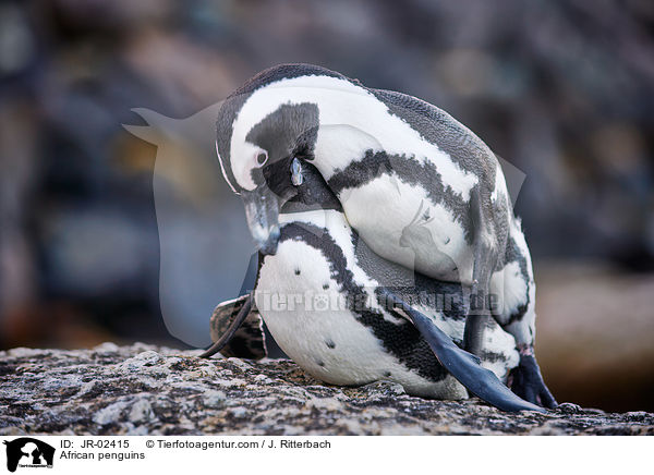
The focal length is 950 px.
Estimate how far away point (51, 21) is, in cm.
121.8
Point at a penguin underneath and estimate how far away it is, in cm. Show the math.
Location: (356, 308)
Opposite edges: (275, 253), (536, 406)
Apparent size = √((536 - 275)² + (406 - 253)²) = 303 px
True size ≈ 27.0 cm
Depth = focal length × true size / apparent size = 950 × 27.0 / 303 = 84.7 cm
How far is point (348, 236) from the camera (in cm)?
85.4
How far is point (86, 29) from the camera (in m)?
1.202
